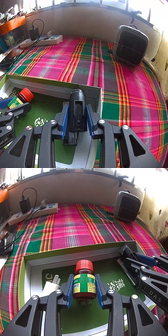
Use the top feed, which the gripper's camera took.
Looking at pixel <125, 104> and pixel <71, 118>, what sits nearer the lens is pixel <71, 118>.
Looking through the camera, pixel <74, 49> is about 28.4 centimeters away.
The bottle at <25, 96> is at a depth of 11.1 centimeters.
